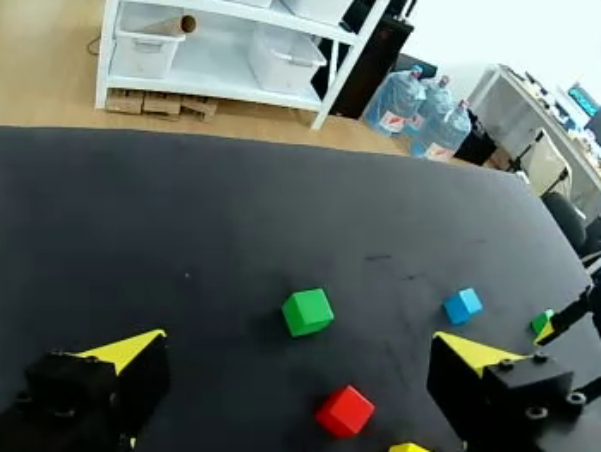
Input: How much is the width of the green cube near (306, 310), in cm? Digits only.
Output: 4.0
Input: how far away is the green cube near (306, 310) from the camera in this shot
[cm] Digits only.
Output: 29.4
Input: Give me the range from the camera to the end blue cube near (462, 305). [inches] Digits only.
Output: 14.8
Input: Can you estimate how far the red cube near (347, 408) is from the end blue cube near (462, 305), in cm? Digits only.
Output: 20.4
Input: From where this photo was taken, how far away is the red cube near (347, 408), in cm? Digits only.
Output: 24.6
